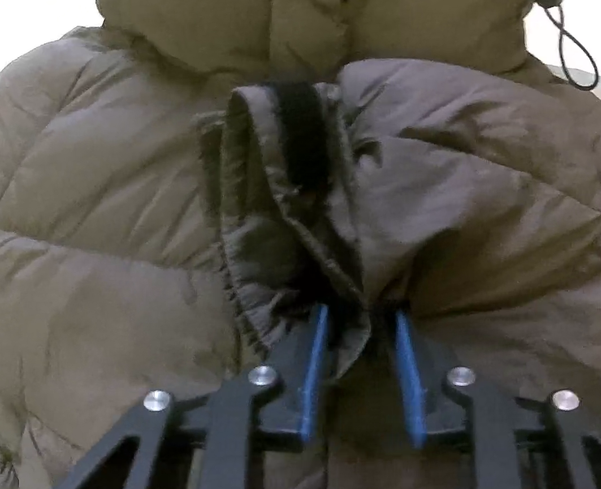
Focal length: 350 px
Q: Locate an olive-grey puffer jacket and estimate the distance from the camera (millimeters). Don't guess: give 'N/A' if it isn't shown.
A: (91, 214), 146 mm
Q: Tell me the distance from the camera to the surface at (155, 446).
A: The surface at (155, 446) appears at a camera distance of 61 mm.
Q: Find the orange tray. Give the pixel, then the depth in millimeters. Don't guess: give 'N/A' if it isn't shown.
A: N/A
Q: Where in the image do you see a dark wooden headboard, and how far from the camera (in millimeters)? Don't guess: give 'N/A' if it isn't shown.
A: N/A
